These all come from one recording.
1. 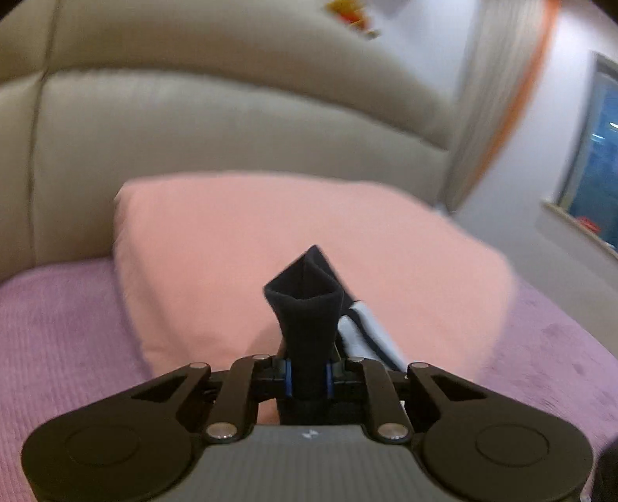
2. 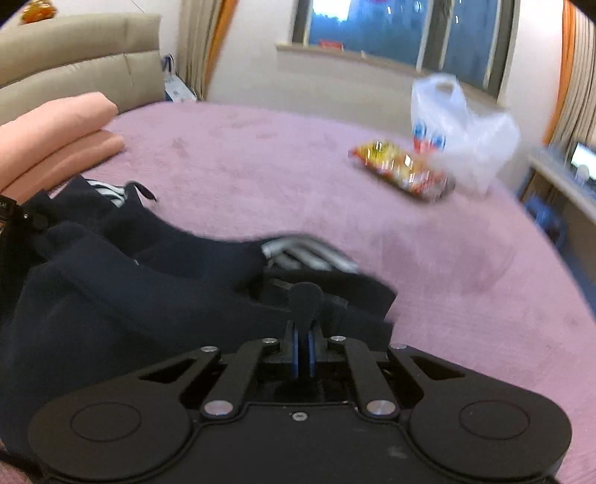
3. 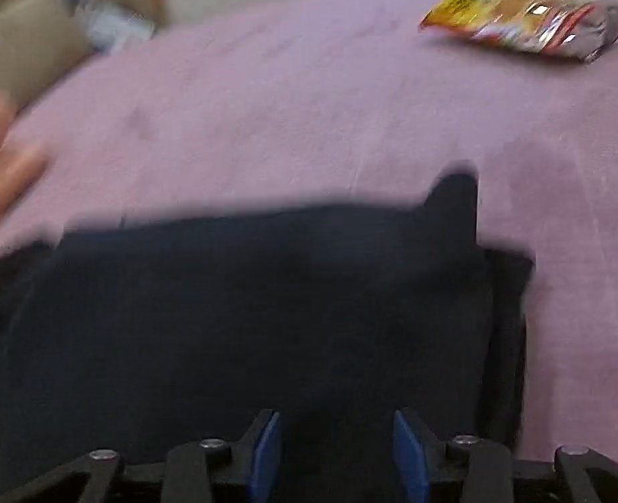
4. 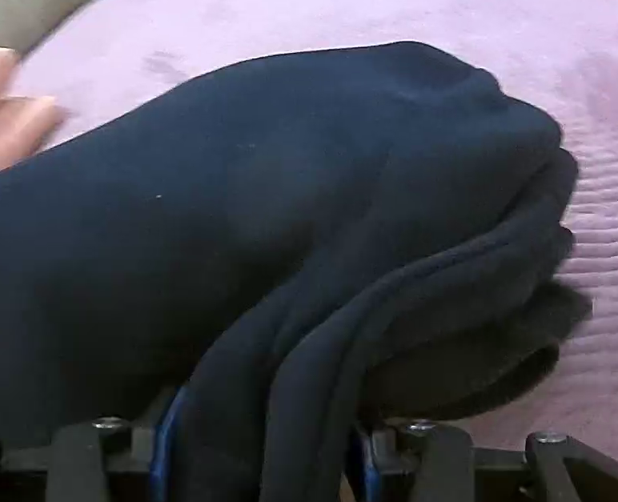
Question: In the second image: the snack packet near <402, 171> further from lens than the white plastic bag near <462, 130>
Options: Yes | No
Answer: No

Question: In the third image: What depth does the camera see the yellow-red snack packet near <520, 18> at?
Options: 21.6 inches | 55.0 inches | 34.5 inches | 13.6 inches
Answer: 21.6 inches

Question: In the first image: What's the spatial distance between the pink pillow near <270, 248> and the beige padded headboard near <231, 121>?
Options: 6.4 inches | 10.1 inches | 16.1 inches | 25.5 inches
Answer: 16.1 inches

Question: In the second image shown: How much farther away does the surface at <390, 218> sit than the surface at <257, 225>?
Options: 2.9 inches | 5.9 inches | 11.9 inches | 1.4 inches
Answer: 2.9 inches

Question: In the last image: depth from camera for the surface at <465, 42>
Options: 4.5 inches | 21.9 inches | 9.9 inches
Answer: 21.9 inches

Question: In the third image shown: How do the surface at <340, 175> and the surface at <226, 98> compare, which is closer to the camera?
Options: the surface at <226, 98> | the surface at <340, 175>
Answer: the surface at <340, 175>

